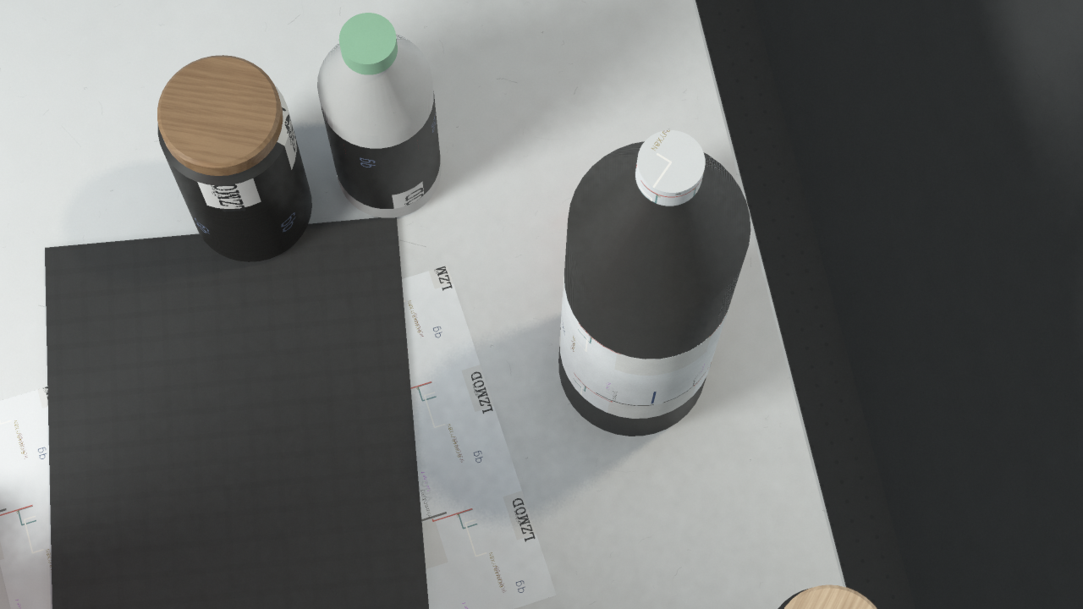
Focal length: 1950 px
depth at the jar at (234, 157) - 103.3cm.
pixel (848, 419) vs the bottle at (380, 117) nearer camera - The bottle at (380, 117).
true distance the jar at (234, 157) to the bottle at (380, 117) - 8.2cm.
